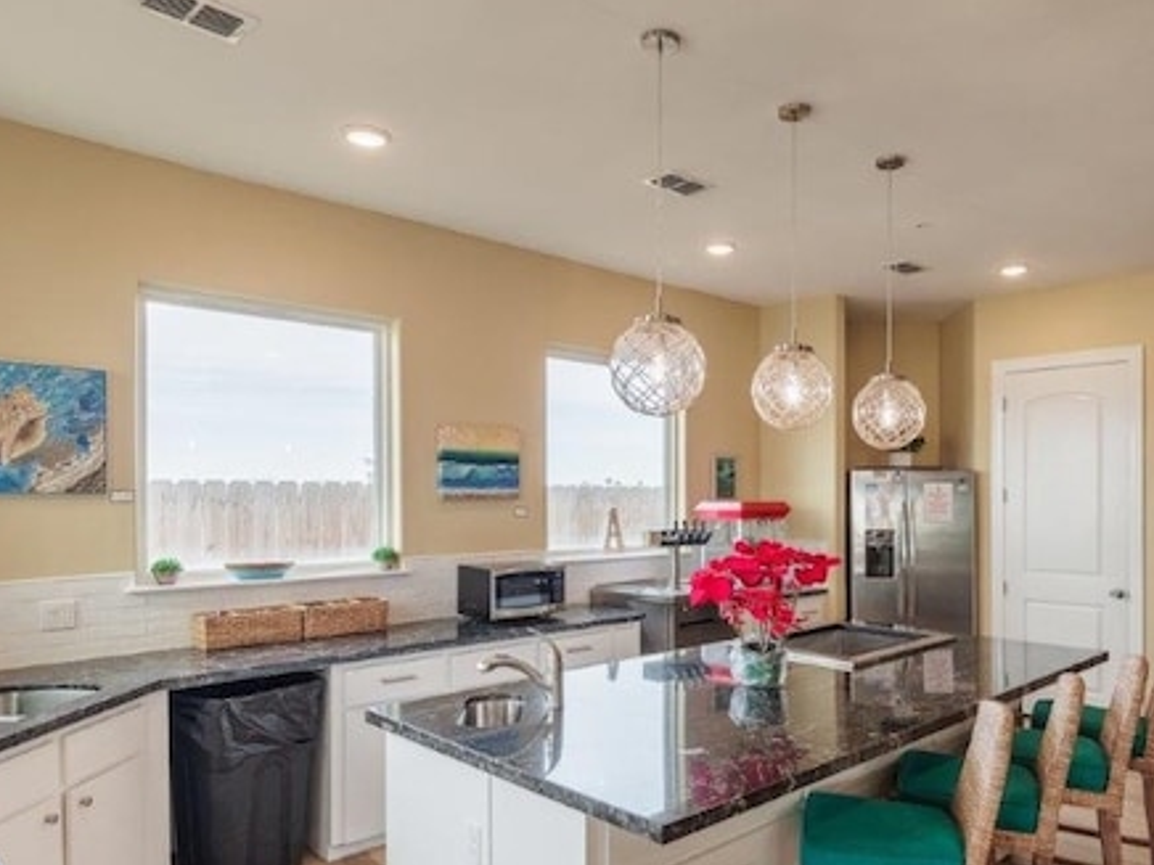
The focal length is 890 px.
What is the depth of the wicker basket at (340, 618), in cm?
391.0
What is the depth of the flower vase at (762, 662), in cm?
279.1
